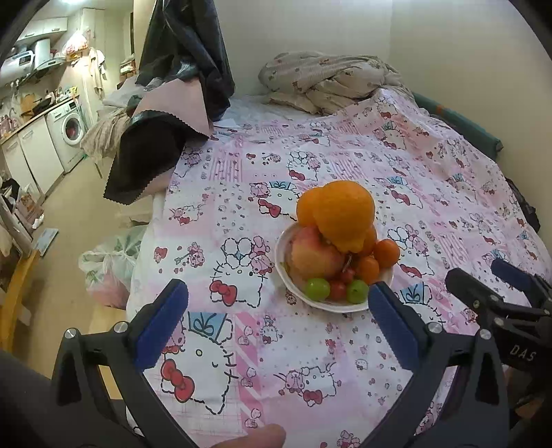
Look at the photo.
For this image, determine the depth of the apple near 310,253.
A: 0.149 m B: 0.278 m
B
For this image, determine the depth of the crumpled blanket near 327,81.
A: 0.872 m B: 1.285 m C: 0.592 m
A
For this image, determine the depth of the large bumpy orange near 345,212.
A: 0.130 m B: 0.246 m
B
